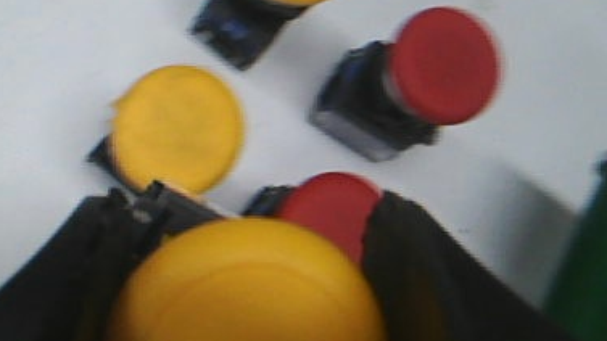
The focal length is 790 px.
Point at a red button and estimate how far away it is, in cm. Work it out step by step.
Pixel: (443, 66)
Endpoints: (404, 24), (485, 105)
Apparent size = √((485 − 404)² + (105 − 24)²) = 115 px
Actual size ≈ 3.6 cm
Distance = focal length × actual size ÷ apparent size = 790 × 3.6 ÷ 115 = 24.7 cm
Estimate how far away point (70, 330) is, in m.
0.088
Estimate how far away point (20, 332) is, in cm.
8.1
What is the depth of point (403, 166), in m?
0.317
